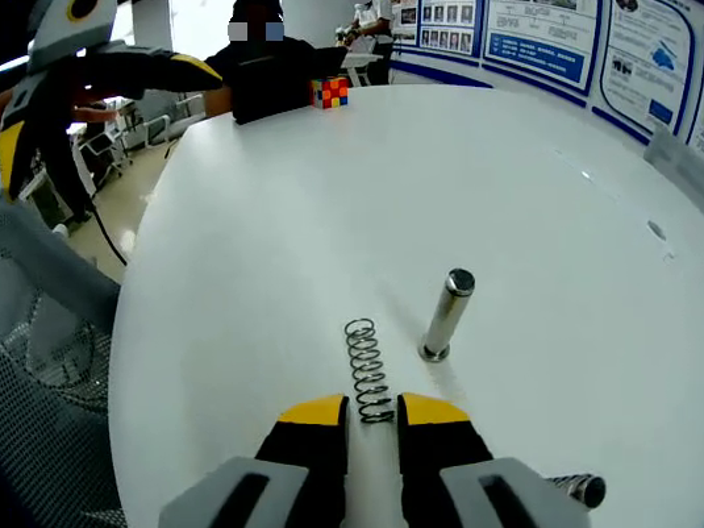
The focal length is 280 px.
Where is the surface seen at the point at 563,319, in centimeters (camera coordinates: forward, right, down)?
(13.9, 13.6, 3.6)

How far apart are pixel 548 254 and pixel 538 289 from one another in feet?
0.139

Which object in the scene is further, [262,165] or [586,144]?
[586,144]

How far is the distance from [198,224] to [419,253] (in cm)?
19.5

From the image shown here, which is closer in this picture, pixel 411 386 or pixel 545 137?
pixel 411 386

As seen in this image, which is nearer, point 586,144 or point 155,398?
point 155,398

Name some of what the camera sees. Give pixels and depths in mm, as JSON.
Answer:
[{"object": "spring", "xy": [366, 368], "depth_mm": 131}, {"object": "pin", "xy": [445, 314], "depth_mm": 104}]

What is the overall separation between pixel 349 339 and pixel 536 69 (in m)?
2.600

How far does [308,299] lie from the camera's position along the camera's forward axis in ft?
0.541

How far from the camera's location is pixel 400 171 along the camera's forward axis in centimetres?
26.9

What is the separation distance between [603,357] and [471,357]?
0.320ft

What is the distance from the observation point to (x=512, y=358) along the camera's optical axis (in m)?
0.127

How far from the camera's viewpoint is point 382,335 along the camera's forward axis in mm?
145

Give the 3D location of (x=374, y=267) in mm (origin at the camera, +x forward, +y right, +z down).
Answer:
(179, 14, 3)

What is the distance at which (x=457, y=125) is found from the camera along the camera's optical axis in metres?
0.383

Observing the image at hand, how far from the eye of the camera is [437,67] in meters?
2.606

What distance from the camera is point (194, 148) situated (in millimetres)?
387

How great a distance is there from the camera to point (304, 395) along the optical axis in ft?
0.407
